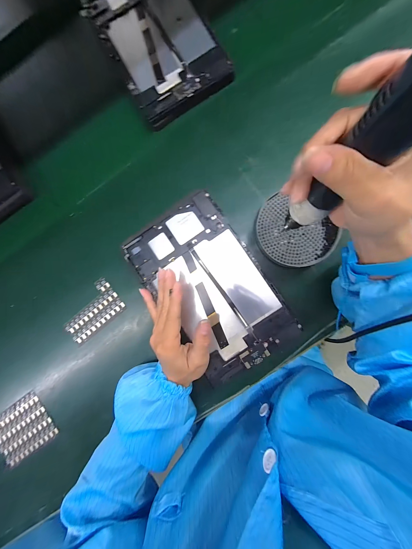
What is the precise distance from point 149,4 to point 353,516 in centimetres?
66.3

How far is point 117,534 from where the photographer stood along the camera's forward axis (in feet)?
0.701

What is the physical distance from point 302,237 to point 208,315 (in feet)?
0.581

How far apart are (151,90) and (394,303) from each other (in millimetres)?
429

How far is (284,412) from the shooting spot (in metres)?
0.265

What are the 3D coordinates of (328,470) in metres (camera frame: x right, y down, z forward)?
(0.112, 0.178, 0.186)

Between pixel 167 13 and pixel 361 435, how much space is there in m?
0.638

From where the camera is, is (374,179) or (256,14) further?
(256,14)

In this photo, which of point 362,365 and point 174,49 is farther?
point 174,49

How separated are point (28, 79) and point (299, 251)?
53.6 cm

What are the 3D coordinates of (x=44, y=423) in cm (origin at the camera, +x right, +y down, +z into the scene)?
(-25.9, 23.8, 32.7)

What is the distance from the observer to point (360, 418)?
0.788ft

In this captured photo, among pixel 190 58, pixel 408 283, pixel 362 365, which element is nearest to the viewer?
pixel 408 283

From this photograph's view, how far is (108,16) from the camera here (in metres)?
0.328

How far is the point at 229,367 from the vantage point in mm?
285

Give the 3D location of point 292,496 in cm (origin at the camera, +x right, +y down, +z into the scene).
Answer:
(7.4, 19.0, 17.5)

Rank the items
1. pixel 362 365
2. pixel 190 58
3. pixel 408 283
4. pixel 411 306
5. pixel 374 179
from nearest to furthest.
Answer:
pixel 374 179 < pixel 408 283 < pixel 411 306 < pixel 362 365 < pixel 190 58

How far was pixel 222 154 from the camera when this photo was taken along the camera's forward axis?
0.321m

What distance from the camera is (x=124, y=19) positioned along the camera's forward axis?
1.065 feet

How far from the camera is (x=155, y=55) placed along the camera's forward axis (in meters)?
0.316

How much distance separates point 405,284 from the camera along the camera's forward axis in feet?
0.591

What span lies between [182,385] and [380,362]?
24.6cm

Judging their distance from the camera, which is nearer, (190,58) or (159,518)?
(159,518)
